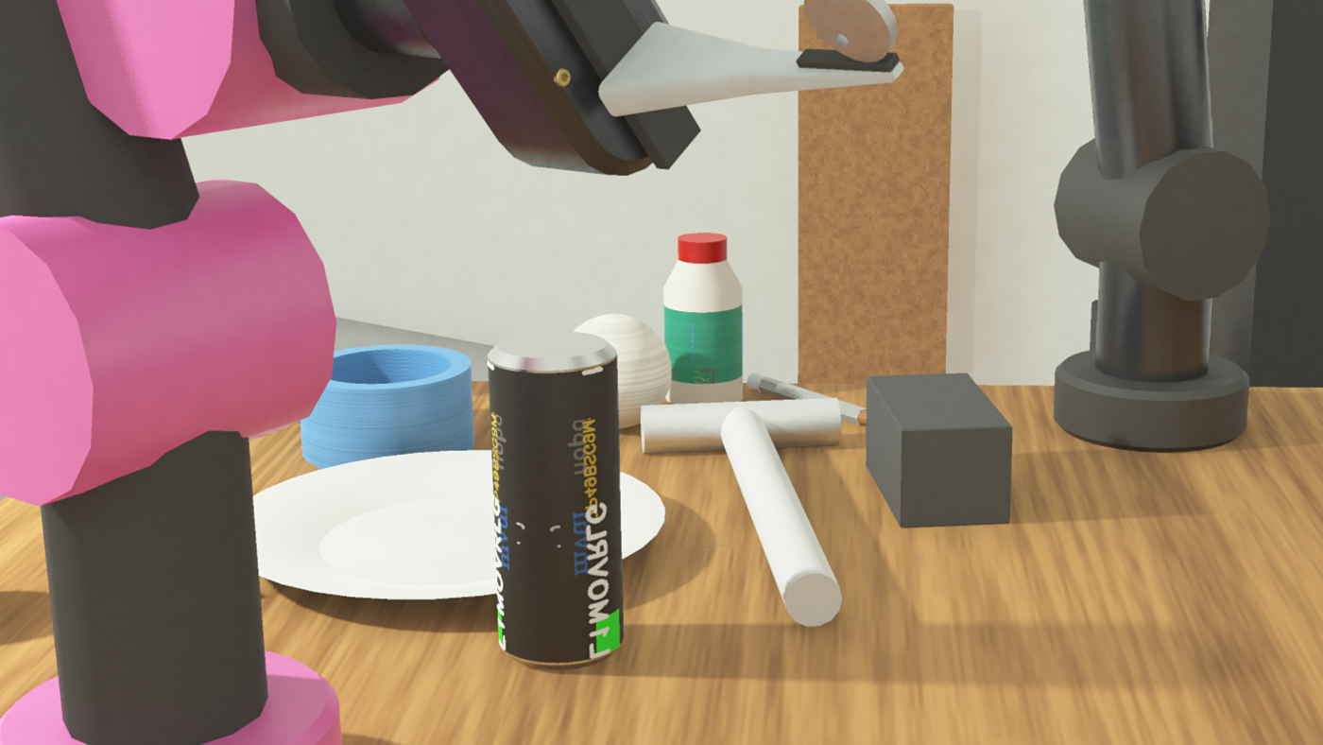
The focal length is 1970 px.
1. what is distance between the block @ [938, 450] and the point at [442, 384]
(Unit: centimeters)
28.1cm.
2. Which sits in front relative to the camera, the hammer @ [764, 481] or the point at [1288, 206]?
The hammer @ [764, 481].
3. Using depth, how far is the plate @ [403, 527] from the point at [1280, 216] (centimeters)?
145.9cm.
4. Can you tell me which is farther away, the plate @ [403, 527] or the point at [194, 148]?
The point at [194, 148].
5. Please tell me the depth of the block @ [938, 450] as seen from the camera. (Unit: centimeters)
96.8cm.
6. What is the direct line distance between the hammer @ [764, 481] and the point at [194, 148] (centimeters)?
488.7cm.
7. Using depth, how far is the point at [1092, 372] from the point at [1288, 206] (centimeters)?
114.7cm.
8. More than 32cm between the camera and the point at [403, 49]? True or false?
True.
